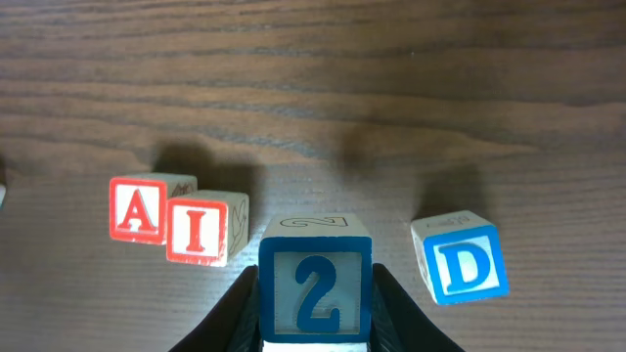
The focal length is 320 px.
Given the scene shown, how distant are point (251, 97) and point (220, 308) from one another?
120 millimetres

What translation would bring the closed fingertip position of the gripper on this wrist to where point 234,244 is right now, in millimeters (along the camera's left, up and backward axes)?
(36, 1, -57)

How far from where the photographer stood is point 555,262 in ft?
0.501

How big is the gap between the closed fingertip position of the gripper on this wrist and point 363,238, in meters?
0.028

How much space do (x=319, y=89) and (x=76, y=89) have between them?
14.0 cm

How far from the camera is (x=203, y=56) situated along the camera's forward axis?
0.169 meters

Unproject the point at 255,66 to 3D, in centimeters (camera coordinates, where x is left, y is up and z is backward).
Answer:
(2.8, 5.7, -16.6)

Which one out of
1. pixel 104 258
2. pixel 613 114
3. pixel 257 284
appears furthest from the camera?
pixel 104 258

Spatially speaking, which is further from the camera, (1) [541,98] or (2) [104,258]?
(2) [104,258]

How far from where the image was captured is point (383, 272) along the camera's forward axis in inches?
3.31

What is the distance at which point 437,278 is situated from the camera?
131 mm

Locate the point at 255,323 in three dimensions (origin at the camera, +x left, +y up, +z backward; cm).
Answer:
(1.4, -3.8, -8.1)

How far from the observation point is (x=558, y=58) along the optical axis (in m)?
0.146

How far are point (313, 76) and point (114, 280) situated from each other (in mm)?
165

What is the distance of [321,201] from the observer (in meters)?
0.166

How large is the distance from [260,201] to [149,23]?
0.115 metres

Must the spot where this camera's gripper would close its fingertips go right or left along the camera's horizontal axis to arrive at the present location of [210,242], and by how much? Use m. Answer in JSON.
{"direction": "left", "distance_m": 0.045}

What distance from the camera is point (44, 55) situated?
0.182 metres

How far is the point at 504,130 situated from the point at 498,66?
30mm

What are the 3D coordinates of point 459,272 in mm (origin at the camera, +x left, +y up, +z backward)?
(-61, -40, -129)

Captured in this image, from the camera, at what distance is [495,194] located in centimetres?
15.4

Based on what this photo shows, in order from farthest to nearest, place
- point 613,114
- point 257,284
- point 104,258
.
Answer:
1. point 104,258
2. point 613,114
3. point 257,284

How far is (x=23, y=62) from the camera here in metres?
0.184

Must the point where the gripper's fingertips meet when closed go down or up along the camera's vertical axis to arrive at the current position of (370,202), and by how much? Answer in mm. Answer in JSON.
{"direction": "up", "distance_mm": 20}

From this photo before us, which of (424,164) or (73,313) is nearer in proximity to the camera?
(424,164)

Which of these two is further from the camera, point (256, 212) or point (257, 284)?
point (256, 212)

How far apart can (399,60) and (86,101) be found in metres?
0.175
